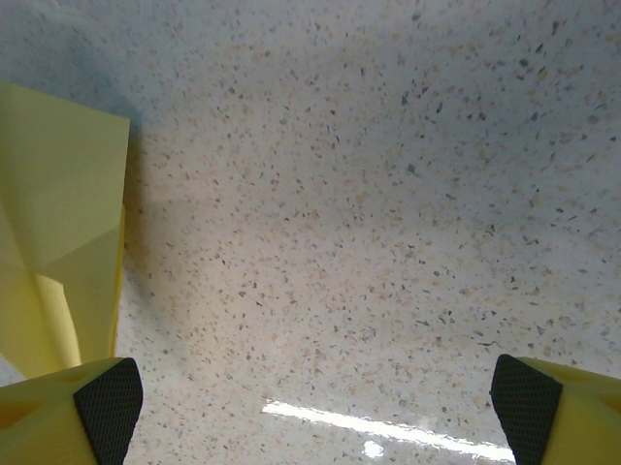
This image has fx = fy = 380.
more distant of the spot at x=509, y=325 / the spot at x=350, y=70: The spot at x=350, y=70
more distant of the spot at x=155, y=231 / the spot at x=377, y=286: The spot at x=155, y=231
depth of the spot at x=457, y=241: 16.1 centimeters
